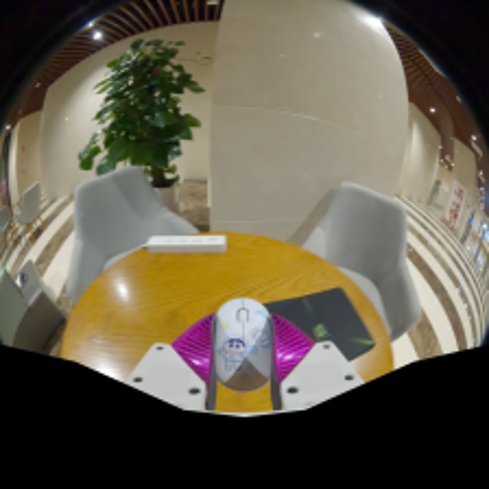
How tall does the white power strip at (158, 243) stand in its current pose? About 2.8 centimetres.
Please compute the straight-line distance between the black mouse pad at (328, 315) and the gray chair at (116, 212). About 110.7 centimetres.
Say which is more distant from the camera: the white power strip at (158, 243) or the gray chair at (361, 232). The gray chair.
